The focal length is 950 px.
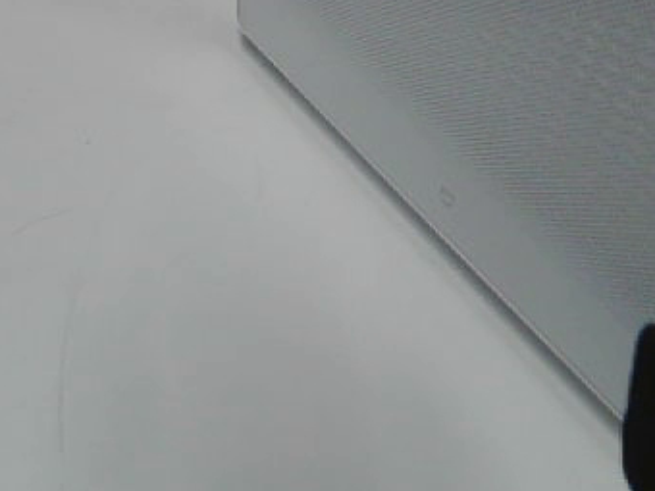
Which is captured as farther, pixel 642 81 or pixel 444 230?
pixel 444 230

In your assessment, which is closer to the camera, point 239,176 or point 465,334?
point 465,334

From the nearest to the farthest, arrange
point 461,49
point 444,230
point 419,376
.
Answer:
point 461,49
point 419,376
point 444,230

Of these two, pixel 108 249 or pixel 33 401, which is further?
pixel 108 249

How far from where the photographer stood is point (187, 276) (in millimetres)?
442

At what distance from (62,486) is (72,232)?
128 millimetres

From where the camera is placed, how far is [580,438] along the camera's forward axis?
41.1cm

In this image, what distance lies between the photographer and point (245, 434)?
0.397 m

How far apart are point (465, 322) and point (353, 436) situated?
7.9 cm

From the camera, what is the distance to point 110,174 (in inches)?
18.77

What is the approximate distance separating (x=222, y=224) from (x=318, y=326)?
0.073 m

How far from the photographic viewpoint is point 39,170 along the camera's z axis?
47.4 cm

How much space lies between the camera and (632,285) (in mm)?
362

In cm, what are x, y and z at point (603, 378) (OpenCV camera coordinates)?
(11.2, 5.4, 40.3)

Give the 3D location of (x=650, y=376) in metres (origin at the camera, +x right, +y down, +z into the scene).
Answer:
(0.039, 0.016, 0.120)

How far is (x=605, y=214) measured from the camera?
1.171 feet

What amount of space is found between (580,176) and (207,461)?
18.4 cm

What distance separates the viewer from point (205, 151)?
491 mm

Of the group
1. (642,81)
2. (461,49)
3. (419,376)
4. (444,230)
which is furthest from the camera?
(444,230)

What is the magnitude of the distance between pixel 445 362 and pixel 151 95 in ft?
0.715

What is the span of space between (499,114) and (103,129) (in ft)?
0.718

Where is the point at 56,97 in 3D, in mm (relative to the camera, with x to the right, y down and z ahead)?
(-148, -81, 507)

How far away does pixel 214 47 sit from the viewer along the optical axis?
1.780 feet
